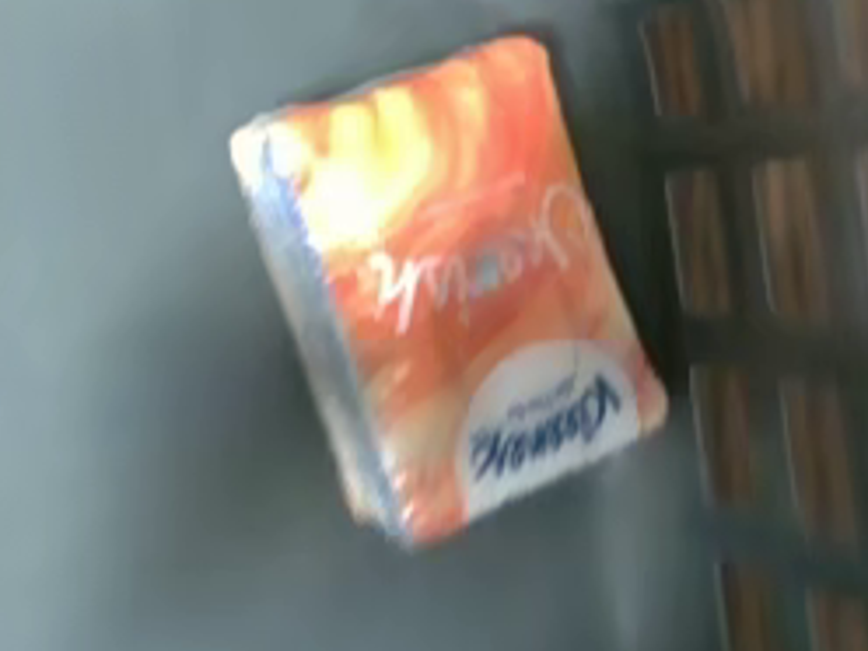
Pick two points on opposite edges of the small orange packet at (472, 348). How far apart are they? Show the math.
True size ≈ 7.3 cm
Edge pixels: (381, 83), (522, 493)
Size in pixels = √((522 − 381)² + (493 − 83)²) = 434 px
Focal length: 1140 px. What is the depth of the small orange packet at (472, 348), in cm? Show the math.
Depth = focal length × true size / size in pixels = 1140 × 7.3 / 434 = 19.2 cm
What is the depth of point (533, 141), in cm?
19.3
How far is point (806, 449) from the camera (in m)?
0.189
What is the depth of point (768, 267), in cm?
19.1
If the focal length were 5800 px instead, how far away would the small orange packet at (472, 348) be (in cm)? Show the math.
Depth = focal length × true size / size in pixels = 5800 × 7.3 / 434 = 97.6 cm
